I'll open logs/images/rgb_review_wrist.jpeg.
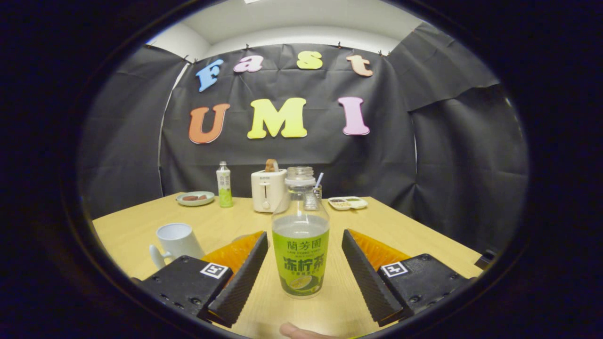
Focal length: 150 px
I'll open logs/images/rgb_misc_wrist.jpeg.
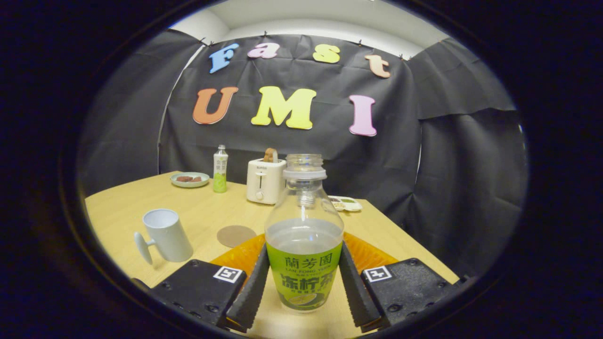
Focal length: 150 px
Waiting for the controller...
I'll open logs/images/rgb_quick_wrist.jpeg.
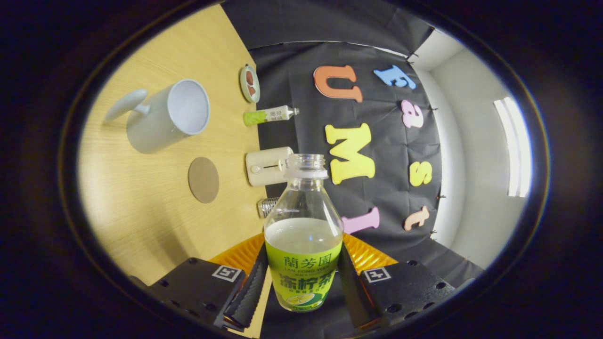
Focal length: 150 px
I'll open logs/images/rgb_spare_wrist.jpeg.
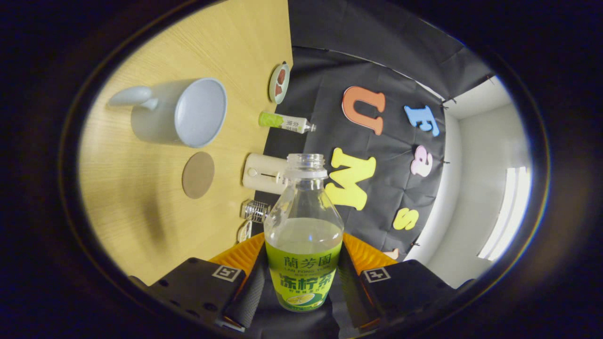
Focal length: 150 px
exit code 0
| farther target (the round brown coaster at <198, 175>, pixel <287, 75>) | Pixel <287, 75>. |
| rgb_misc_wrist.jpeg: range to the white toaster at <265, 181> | 50.0 cm. |
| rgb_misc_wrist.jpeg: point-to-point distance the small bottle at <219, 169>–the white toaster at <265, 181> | 20.3 cm. |
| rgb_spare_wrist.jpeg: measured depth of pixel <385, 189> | 84.1 cm. |
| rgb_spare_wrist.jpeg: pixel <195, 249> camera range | 26.1 cm. |
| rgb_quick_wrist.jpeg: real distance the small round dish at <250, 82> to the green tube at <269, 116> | 26.4 cm. |
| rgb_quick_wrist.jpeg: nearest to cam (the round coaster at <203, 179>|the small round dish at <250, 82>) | The round coaster. |
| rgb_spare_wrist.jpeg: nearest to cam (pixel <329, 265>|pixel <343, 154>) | Pixel <329, 265>. |
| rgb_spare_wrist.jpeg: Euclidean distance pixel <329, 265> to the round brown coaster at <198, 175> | 33.2 cm. |
